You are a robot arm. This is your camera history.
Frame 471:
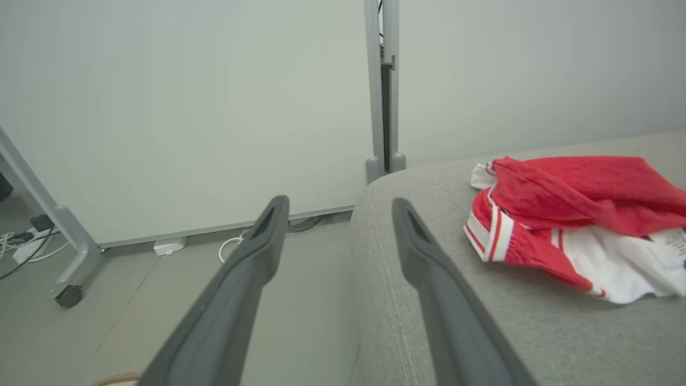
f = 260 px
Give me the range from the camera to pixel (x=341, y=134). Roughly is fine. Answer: 72 centimetres
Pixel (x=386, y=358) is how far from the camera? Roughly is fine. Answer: 24 centimetres
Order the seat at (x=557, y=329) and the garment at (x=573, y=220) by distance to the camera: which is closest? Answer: The seat
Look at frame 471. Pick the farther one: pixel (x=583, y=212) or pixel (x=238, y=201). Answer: Pixel (x=238, y=201)
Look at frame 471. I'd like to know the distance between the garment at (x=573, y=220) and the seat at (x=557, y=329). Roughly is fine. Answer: 10 centimetres
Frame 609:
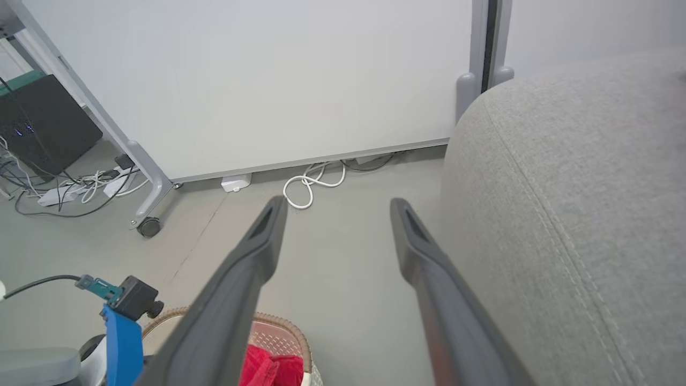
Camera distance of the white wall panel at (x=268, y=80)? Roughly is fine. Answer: 63 centimetres
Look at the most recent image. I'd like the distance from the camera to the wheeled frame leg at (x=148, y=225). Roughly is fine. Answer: 79 centimetres
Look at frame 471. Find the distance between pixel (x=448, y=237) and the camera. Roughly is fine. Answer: 30 centimetres
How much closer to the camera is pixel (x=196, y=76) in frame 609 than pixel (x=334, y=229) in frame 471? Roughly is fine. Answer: 25 centimetres
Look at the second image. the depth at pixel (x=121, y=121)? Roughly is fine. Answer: 74 centimetres
